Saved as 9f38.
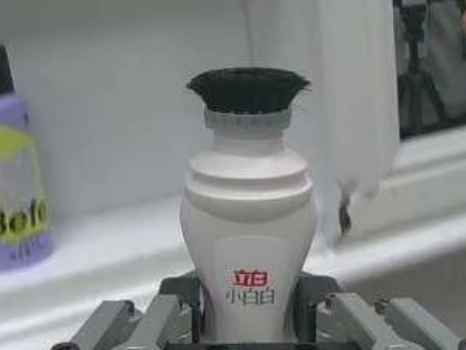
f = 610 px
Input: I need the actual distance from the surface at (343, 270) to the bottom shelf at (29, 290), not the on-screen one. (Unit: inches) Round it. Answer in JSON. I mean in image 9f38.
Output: {"result_in": 7}
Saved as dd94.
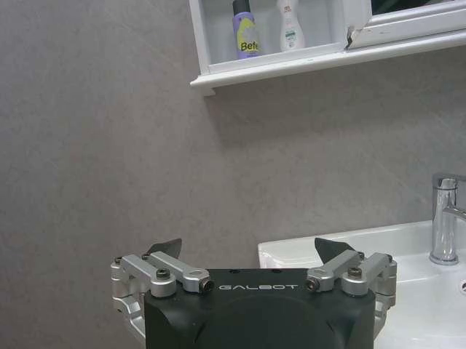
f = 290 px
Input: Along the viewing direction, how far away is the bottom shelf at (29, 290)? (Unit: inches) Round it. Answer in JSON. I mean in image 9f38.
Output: {"result_in": 13}
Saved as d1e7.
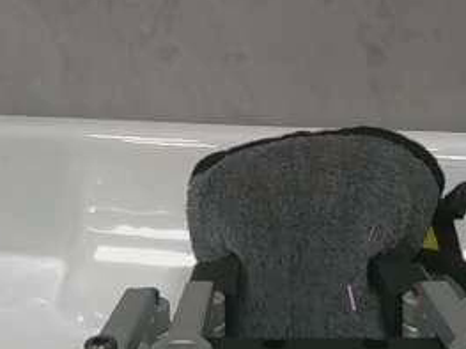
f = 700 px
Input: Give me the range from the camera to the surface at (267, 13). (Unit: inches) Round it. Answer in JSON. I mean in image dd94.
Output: {"result_in": 24}
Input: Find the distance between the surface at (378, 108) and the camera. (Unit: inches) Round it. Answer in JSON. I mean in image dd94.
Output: {"result_in": 25}
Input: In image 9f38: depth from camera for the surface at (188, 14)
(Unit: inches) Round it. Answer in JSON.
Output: {"result_in": 16}
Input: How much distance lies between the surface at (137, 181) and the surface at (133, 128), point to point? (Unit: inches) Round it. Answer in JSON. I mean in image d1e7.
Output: {"result_in": 1}
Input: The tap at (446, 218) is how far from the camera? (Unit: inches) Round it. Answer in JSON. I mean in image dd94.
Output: {"result_in": 23}
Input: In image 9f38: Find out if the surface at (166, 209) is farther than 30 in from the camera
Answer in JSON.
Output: {"result": false}
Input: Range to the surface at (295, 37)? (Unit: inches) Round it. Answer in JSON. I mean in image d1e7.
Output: {"result_in": 12}
